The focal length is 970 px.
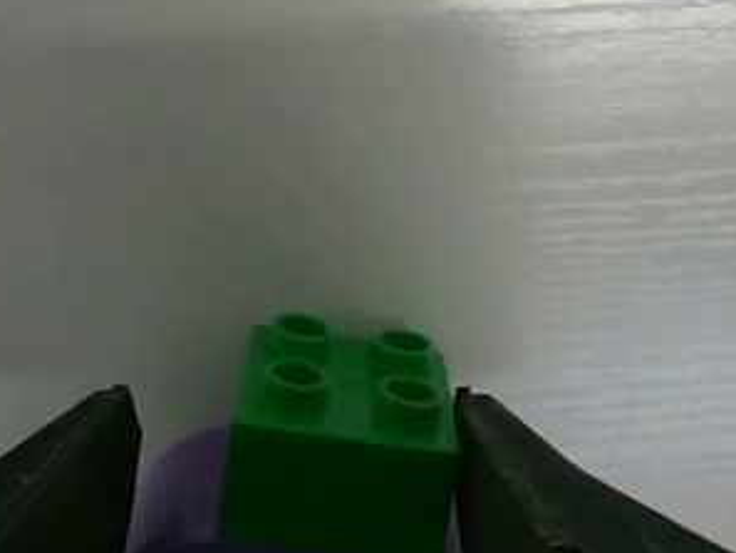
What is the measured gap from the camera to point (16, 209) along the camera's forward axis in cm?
14.7

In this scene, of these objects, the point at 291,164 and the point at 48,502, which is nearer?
the point at 48,502

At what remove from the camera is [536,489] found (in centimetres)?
9.9

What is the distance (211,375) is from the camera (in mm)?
158

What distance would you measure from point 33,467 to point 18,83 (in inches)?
2.43

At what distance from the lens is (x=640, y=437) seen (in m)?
0.164

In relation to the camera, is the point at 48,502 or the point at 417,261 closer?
the point at 48,502

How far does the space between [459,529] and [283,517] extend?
24 mm

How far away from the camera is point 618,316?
15.6 cm

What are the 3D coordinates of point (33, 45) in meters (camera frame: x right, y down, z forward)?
(-0.048, -0.033, 0.139)

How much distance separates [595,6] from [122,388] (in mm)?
89

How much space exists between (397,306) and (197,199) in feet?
0.116

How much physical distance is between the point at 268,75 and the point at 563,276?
2.16 inches

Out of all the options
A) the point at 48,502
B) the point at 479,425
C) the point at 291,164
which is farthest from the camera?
the point at 291,164

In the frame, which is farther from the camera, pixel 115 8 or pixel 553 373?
pixel 553 373

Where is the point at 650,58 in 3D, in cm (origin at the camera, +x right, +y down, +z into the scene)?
(4.1, -3.1, 14.2)

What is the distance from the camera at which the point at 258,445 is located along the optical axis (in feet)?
0.414

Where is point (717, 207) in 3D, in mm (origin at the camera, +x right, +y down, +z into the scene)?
(53, -11, 150)

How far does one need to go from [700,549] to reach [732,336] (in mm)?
80

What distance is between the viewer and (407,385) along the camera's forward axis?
13.8 centimetres

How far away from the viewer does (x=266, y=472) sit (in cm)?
12.8

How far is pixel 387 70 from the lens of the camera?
0.463 ft

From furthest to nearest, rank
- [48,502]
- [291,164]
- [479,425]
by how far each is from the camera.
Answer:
[291,164], [479,425], [48,502]
